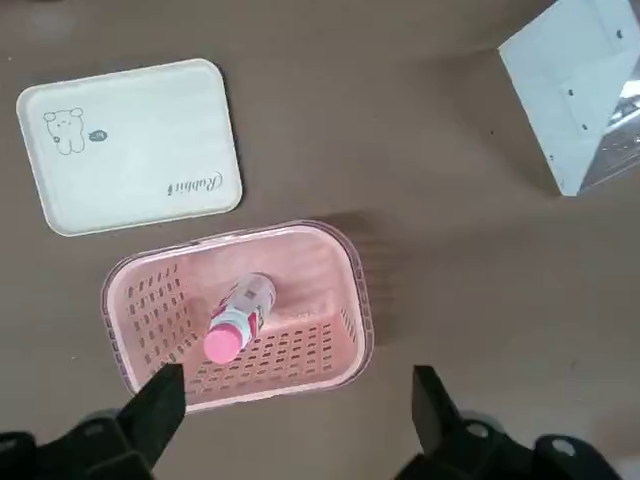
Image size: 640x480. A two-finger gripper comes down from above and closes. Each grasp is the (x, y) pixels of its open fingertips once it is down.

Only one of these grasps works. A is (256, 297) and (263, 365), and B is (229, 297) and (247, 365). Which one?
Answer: B

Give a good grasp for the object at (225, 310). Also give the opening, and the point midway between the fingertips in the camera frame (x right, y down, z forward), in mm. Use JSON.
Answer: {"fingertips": [[192, 326], [267, 336]], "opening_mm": 85, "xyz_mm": [-103, 97, 438]}

